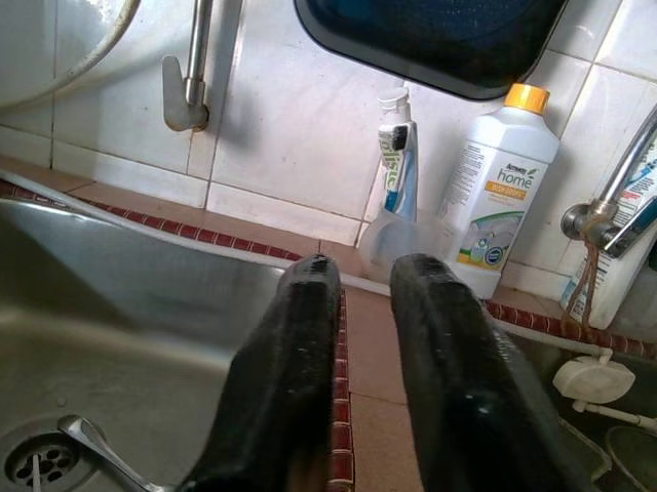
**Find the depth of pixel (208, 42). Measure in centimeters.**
Approximately 43.4cm.

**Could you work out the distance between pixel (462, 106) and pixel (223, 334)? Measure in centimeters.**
Approximately 36.4cm.

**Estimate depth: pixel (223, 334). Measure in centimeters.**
Approximately 44.4cm.

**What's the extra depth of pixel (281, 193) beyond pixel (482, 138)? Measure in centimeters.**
Approximately 7.5cm.

